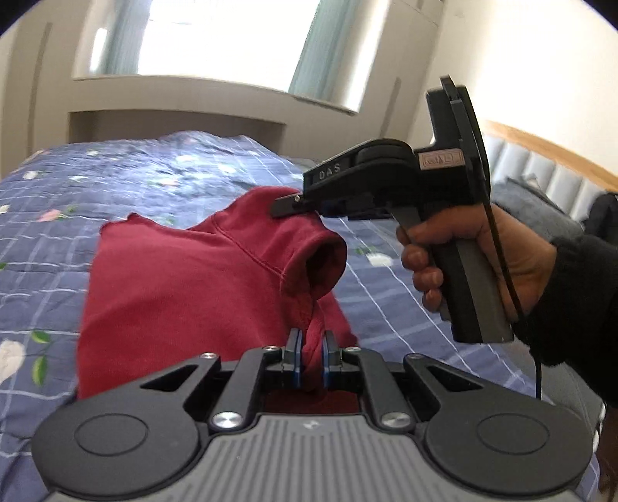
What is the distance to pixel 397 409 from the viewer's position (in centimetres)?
6.3

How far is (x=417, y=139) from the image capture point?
6.379ft

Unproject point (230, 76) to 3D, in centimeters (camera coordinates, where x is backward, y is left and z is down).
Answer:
(-175.0, 61.9, -143.8)

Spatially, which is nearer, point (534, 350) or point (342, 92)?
point (534, 350)

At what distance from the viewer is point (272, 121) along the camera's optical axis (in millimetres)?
1572

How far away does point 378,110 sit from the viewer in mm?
1791

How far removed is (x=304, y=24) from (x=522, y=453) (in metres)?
2.55

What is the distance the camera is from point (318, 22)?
5.252 feet

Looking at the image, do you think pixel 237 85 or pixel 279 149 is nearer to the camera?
pixel 237 85

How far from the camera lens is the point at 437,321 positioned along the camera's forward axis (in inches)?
13.36

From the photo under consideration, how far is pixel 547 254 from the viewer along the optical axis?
0.471 feet

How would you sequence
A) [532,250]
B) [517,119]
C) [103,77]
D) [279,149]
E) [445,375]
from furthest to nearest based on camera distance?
[279,149] > [517,119] > [103,77] > [532,250] > [445,375]

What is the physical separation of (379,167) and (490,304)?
0.379 ft

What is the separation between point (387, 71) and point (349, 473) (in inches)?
86.46

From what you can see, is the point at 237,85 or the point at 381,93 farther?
the point at 381,93

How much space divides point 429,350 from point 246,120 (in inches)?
68.64

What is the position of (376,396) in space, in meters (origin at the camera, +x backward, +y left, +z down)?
(-0.070, -0.017, 0.034)

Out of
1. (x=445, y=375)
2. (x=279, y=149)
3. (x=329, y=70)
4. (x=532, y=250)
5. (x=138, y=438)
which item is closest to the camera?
(x=138, y=438)

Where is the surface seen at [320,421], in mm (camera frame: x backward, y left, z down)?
(-60, -2, 36)

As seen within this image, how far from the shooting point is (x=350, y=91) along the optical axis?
5.904 ft

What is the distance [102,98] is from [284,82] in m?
1.38

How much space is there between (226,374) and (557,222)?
2.526 feet

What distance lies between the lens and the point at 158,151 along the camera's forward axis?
81.5 centimetres
